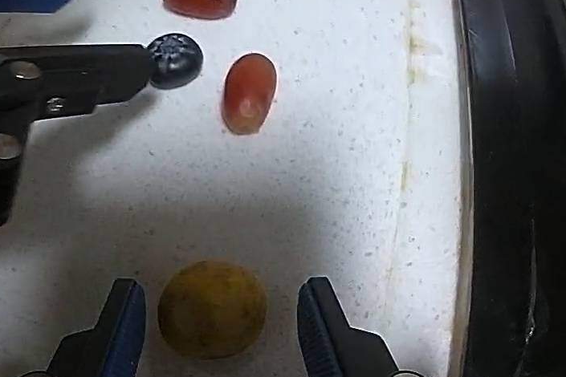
| more distant: the round yellow-brown fruit near (211, 314) or the dark blue berry near (175, 56) | the dark blue berry |
| the round yellow-brown fruit near (211, 314) grasp width | 2.7 centimetres |
| dist the round yellow-brown fruit near (211, 314) to the dark blue berry near (175, 56) | 9.5 centimetres |
